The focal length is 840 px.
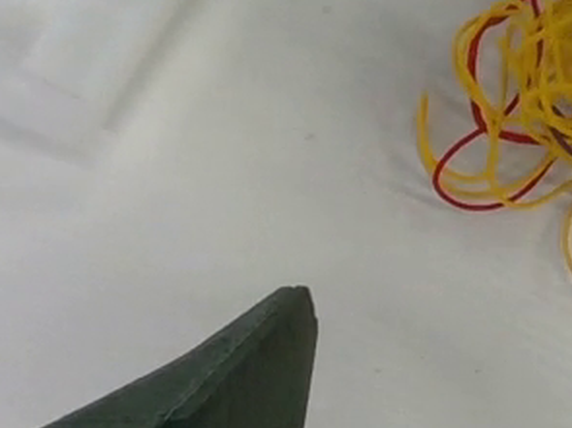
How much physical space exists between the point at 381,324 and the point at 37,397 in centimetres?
12.3

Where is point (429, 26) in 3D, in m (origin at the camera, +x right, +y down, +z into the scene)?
(0.048, -0.063, 0.276)

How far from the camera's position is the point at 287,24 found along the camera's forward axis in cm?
28.9

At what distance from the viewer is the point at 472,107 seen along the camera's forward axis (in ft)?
0.89

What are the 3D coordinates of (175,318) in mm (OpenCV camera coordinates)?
(-36, 36, 304)

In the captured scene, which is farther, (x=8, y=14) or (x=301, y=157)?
(x=8, y=14)

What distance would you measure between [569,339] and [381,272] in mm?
67

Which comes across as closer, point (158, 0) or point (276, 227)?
point (158, 0)

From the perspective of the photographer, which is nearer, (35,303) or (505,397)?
(505,397)

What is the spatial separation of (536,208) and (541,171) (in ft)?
0.04

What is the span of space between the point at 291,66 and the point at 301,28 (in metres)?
0.01

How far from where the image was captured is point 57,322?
315 millimetres

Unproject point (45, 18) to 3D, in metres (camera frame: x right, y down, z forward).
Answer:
(-0.079, -0.067, 0.311)

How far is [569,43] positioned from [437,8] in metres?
0.06

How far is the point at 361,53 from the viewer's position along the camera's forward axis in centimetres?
28.3

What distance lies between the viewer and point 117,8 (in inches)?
10.50

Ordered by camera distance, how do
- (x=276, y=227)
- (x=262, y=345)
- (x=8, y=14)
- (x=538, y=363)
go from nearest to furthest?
(x=262, y=345) → (x=538, y=363) → (x=276, y=227) → (x=8, y=14)

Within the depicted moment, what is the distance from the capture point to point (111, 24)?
268 mm

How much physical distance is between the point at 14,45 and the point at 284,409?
223mm

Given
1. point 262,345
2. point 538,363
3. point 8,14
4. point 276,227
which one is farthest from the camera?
point 8,14

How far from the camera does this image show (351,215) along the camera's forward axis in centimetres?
28.6

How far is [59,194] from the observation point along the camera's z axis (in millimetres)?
313

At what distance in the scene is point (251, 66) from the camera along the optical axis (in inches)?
11.55
